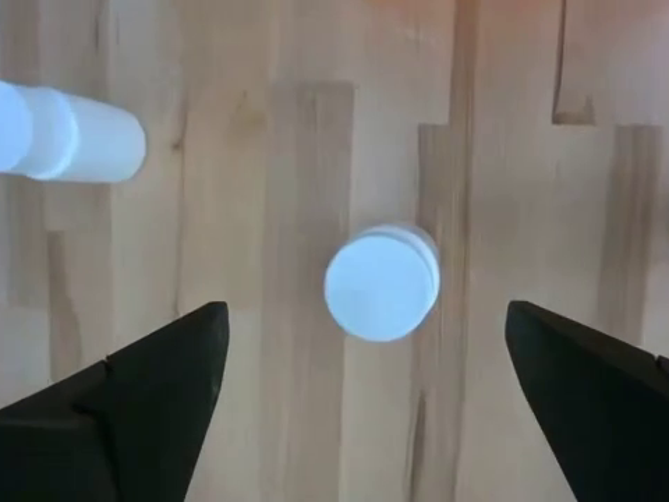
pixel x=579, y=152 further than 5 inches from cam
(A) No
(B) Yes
B
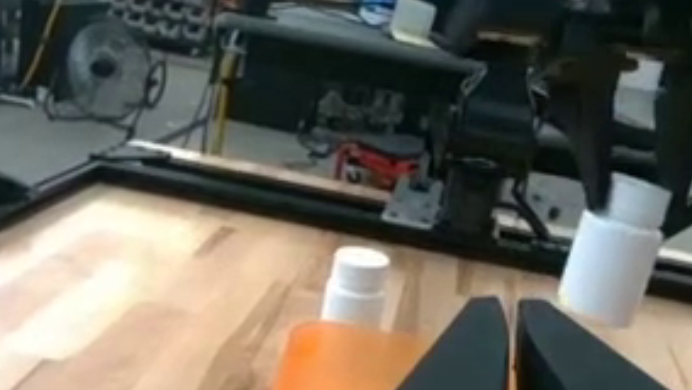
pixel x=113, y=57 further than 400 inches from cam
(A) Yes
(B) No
B
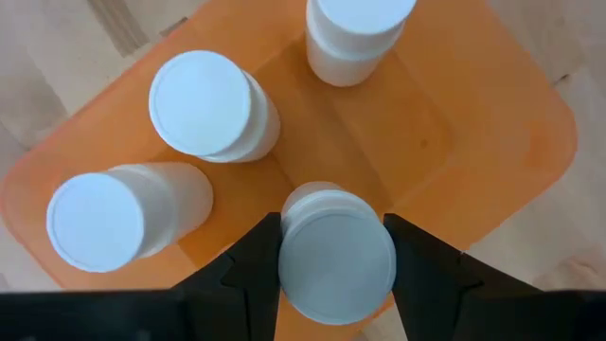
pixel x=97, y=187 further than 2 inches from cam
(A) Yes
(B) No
A
